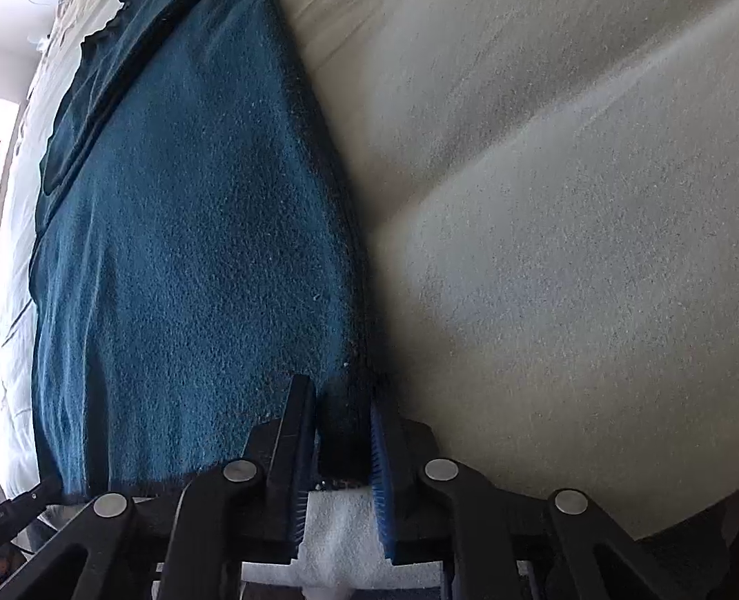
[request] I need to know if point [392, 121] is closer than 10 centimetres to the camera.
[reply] No.
